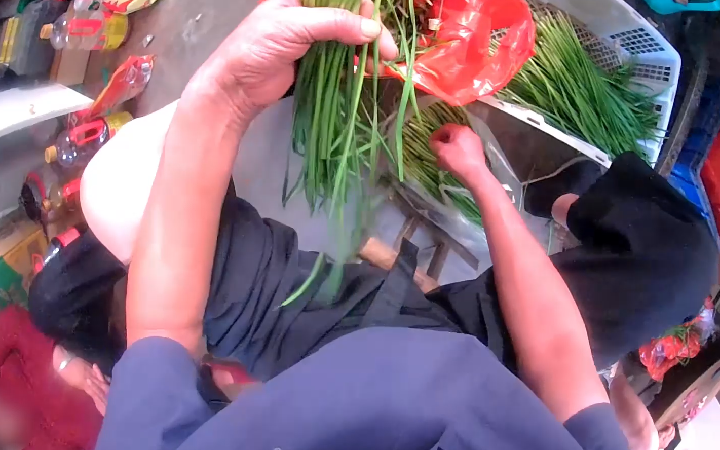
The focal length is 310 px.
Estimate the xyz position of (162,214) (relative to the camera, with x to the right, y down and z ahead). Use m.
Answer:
(-0.145, -0.010, 0.195)

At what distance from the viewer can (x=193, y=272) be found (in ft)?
0.747

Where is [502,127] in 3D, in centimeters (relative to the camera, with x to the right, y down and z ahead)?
(28.2, -20.1, 55.7)

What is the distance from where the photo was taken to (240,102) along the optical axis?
19.5cm

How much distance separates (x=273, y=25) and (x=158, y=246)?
172mm

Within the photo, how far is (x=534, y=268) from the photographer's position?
0.960ft

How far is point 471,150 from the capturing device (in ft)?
1.358

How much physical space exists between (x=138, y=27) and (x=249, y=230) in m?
0.720

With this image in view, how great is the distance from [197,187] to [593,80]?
2.244ft

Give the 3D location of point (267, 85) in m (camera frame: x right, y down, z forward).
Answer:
(-0.066, -0.100, 0.199)

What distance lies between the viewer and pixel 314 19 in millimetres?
160

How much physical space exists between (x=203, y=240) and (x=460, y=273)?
547mm

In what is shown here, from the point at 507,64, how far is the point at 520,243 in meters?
0.241

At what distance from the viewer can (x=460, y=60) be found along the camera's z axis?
333 mm

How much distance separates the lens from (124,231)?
0.245 m

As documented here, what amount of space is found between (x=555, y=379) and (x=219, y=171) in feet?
1.086

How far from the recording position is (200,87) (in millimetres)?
171

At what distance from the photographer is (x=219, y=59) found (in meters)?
0.165
